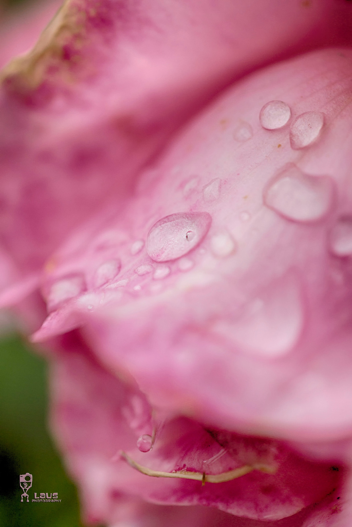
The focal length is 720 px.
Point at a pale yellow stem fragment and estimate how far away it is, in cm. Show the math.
Pixel: (200, 474)
Edge pixels: (121, 456), (273, 473)
Apparent span = sqrt((273 - 121)**2 + (473 - 456)**2) = 153 px
Real span ~ 1.7 cm
Depth = focal length * real span / apparent span = 720 * 1.7 / 153 = 8.0 cm
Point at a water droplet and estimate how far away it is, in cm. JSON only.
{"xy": [269, 320], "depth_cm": 7.0}
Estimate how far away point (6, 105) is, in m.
0.098
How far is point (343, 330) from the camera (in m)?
0.070
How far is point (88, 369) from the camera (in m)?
0.112
